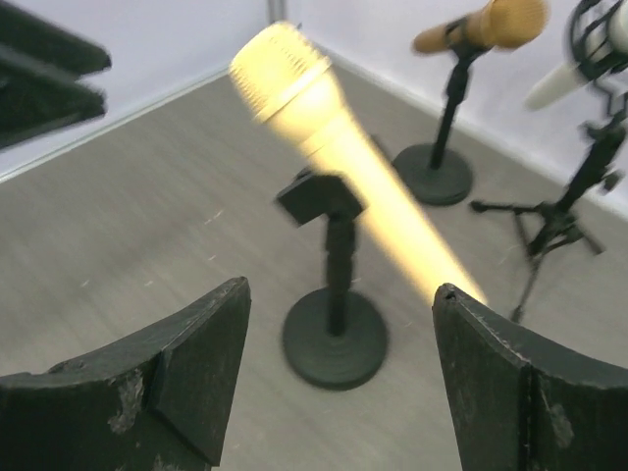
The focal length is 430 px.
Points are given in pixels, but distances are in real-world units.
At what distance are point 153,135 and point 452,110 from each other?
16.64 inches

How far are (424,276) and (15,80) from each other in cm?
22.6

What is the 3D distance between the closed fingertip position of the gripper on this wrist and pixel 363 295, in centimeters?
31.0

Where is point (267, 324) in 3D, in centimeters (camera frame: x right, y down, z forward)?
(-4.8, 9.3, 44.7)

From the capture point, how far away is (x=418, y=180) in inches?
21.78

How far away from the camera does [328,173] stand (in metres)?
0.241

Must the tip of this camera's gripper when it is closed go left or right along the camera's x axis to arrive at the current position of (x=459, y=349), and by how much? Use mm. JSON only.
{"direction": "right", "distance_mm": 31}

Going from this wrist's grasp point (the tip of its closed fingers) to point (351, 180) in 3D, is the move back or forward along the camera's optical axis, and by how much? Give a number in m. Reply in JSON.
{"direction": "forward", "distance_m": 0.091}

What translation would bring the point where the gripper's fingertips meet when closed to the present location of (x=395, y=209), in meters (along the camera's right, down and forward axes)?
(0.039, -0.035, 0.098)

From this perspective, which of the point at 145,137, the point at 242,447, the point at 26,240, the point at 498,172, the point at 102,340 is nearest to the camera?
the point at 242,447

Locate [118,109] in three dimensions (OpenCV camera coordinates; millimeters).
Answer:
(-299, -193, 676)

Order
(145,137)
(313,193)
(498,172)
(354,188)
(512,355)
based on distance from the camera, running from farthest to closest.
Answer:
(145,137)
(498,172)
(313,193)
(354,188)
(512,355)

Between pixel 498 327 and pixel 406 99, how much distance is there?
0.657 m

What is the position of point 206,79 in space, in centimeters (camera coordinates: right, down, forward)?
(-17.8, -26.1, 72.8)

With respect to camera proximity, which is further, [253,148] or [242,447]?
[253,148]

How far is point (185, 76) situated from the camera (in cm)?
78.4

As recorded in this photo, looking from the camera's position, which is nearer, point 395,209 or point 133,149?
point 395,209

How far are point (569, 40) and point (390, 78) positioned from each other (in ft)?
1.311

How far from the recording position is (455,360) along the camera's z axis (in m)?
0.116

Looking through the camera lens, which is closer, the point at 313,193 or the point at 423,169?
the point at 313,193

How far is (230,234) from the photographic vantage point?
523 millimetres

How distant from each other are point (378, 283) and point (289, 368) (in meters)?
0.137

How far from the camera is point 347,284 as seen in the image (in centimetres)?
34.4

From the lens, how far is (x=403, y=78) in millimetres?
712

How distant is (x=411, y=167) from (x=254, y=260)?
24.5 centimetres

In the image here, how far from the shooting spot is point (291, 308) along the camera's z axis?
44.3 cm

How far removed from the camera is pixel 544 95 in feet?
1.483
